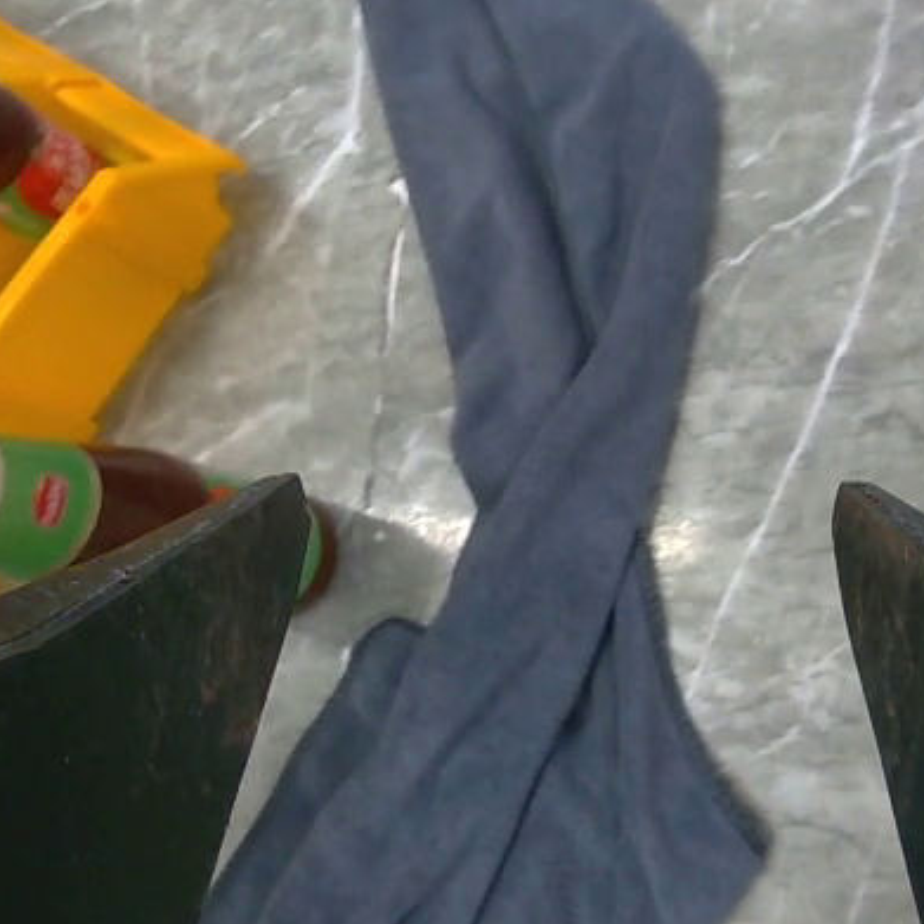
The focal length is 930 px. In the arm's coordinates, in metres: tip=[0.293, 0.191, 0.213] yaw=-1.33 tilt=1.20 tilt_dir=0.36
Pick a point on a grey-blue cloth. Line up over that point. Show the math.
Grey-blue cloth: at (502, 795)
Spot straight below the gripper: (754, 605)
Gap right in the picture ≈ -0.086 m
Gap up in the picture ≈ -0.064 m
Picture right, in the arm's axes = (cos(yaw), sin(yaw)) = (cos(-1.33), sin(-1.33)) = (0.238, -0.971)
Picture up, in the arm's axes = (-sin(yaw), cos(yaw)) = (0.971, 0.238)
Move = gap right · picture right + gap up · picture up = -0.086 · (0.238, -0.971) + (-0.064) · (0.971, 0.238) = (-0.083, 0.068) m
New position = tip + move = (0.293, 0.191) + (-0.083, 0.068) = (0.210, 0.259) m
Length of the move = √((-0.083)² + 0.068²) = 0.107 m
Lined up already (within 0.02 m)? 0.107 ≥ 0.02, so no
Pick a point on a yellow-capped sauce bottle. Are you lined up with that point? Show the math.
Yellow-capped sauce bottle: at (8, 506)
Spot straight below the gripper: (754, 605)
Gap right in the picture ≈ -0.169 m
Gap up in the picture ≈ 0.016 m
Picture right, in the arm's axes = (cos(yaw), sin(yaw)) = (cos(-1.33), sin(-1.33)) = (0.238, -0.971)
Picture up, in the arm's axes = (-sin(yaw), cos(yaw)) = (0.971, 0.238)
Move = gap right · picture right + gap up · picture up = -0.169 · (0.238, -0.971) + 0.016 · (0.971, 0.238) = (-0.025, 0.168) m
New position = tip + move = (0.293, 0.191) + (-0.025, 0.168) = (0.268, 0.359) m
Length of the move = √((-0.025)² + 0.168²) = 0.170 m
Lined up (within 0.02 m)? 0.170 ≥ 0.02, so no
